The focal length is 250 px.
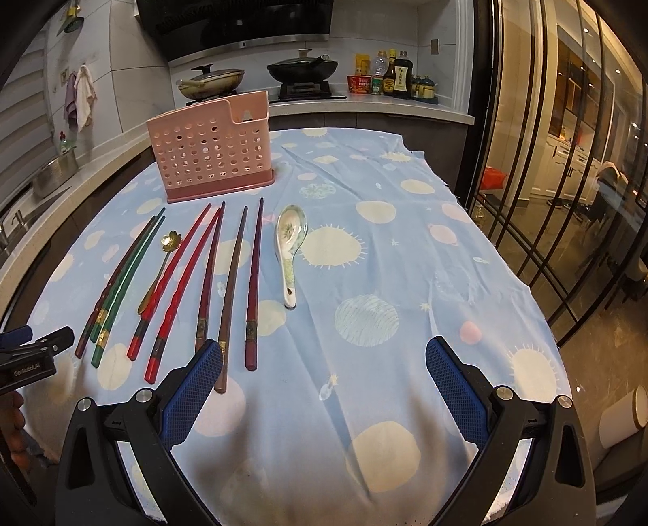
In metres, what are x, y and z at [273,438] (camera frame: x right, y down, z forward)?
(-0.031, 0.101, 0.126)

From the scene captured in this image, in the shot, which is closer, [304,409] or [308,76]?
[304,409]

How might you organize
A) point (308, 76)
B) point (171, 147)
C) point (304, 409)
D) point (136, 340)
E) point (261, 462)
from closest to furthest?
point (261, 462) → point (304, 409) → point (136, 340) → point (171, 147) → point (308, 76)

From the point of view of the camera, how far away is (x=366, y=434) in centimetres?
12.8

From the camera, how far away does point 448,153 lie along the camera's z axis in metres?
0.919

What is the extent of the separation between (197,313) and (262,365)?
7.8 centimetres

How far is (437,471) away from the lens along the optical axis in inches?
4.10

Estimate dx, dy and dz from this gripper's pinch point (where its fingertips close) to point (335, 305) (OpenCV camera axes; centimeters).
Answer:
(0.7, -1.0, 7.0)

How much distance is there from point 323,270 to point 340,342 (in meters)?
0.075

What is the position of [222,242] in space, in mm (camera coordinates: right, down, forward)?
(-114, -34, 262)

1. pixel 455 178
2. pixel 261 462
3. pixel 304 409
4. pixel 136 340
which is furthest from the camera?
pixel 455 178

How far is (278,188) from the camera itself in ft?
1.140

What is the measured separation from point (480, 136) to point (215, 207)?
3.684 ft

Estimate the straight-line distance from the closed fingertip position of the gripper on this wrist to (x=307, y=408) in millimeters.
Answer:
52

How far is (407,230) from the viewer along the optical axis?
27.4cm

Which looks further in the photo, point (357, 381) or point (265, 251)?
point (265, 251)

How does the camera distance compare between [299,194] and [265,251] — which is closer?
[265,251]

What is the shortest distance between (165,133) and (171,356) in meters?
0.304

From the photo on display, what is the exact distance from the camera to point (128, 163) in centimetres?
57.9

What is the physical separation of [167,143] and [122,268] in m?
0.188

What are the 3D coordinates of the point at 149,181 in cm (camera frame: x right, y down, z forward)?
(-38.8, -20.1, 42.8)

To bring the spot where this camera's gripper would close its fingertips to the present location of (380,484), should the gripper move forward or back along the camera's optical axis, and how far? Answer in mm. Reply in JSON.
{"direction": "back", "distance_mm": 26}

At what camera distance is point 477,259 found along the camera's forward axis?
24.1 cm

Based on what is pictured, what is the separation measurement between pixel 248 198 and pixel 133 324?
0.743 feet

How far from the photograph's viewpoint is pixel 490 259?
242 mm

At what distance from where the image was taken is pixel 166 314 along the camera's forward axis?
7.43 inches

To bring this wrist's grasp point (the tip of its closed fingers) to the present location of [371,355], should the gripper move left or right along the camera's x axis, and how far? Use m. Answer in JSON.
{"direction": "right", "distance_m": 0.031}
